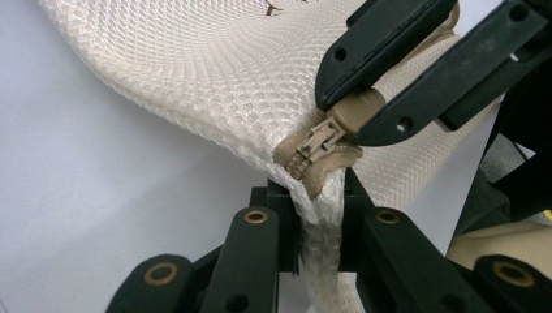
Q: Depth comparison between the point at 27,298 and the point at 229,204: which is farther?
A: point at 229,204
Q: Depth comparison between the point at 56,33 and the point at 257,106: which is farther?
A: point at 56,33
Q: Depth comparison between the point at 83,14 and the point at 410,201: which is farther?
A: point at 410,201
